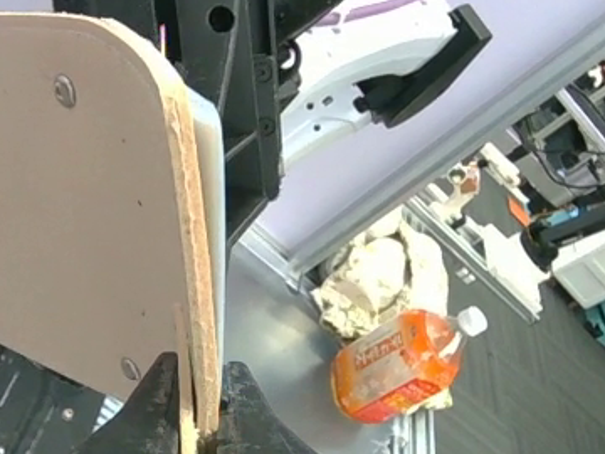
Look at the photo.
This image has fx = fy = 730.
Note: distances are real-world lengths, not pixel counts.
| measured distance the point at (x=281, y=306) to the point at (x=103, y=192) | 32.0 inches. |
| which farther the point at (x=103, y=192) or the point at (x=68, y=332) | The point at (x=68, y=332). |
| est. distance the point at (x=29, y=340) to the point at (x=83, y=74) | 3.6 inches. |
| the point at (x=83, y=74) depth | 5.3 inches. |
